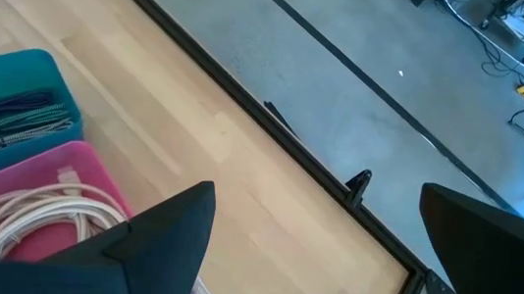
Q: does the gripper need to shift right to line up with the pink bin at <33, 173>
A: No.
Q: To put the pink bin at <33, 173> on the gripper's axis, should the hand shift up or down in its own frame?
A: You'd move down.
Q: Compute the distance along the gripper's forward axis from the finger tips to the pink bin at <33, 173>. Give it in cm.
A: Still 23.0 centimeters.
